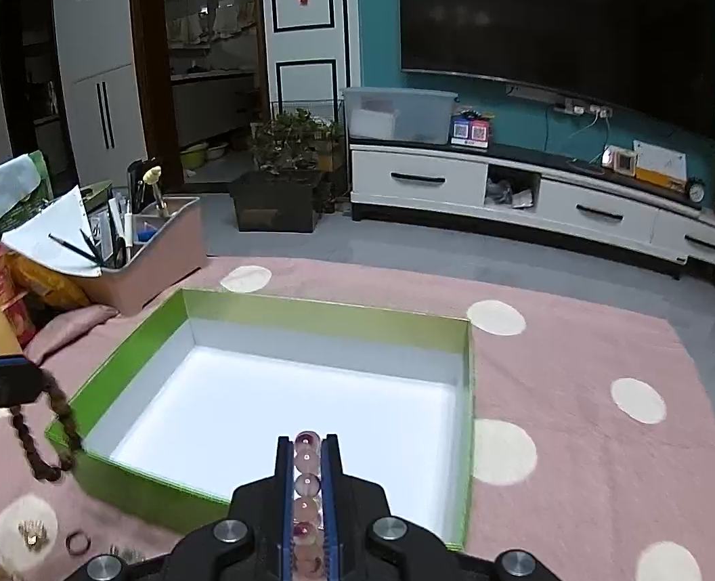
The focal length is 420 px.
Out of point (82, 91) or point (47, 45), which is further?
point (47, 45)

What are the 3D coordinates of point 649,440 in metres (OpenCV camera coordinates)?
(0.285, 0.129, 0.307)

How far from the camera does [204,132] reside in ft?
10.057

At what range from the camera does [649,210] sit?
1520 mm

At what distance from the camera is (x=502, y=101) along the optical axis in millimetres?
1796

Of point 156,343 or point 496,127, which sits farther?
point 496,127

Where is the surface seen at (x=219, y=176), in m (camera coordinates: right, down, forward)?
(-0.984, -0.854, 2.852)

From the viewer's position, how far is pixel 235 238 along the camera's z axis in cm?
184.1

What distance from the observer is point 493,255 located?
170.3cm

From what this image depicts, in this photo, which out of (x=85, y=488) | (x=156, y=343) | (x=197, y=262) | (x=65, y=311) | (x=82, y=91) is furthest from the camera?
(x=82, y=91)

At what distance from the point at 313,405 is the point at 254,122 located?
386.0 cm

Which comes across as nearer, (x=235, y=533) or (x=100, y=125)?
(x=235, y=533)

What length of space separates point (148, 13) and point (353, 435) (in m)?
2.844

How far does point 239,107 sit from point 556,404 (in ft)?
12.487

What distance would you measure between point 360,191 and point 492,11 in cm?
111.4

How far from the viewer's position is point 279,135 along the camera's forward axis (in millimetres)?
1899

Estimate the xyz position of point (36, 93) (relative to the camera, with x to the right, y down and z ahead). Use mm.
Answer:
(-2931, -2027, 2765)

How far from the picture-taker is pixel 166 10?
3099mm

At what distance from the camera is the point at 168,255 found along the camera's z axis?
517mm

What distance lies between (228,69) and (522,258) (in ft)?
10.517

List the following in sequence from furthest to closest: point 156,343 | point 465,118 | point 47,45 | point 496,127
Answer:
1. point 47,45
2. point 496,127
3. point 465,118
4. point 156,343

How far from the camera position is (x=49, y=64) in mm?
2805

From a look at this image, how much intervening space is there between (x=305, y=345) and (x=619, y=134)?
2054 mm
